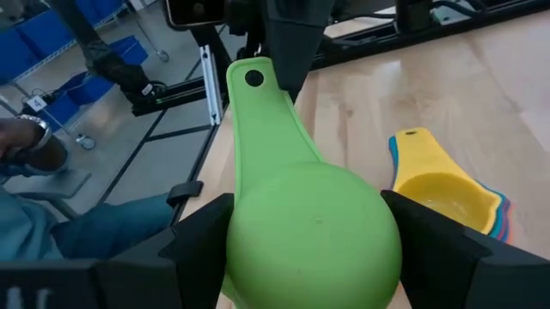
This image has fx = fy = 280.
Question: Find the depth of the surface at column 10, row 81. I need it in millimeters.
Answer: 2242 mm.

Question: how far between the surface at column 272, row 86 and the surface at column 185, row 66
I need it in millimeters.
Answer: 3334 mm.

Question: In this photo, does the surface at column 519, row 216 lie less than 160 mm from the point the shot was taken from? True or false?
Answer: False.

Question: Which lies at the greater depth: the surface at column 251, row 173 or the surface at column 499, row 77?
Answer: The surface at column 499, row 77.

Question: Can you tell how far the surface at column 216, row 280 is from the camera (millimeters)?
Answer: 85 mm.

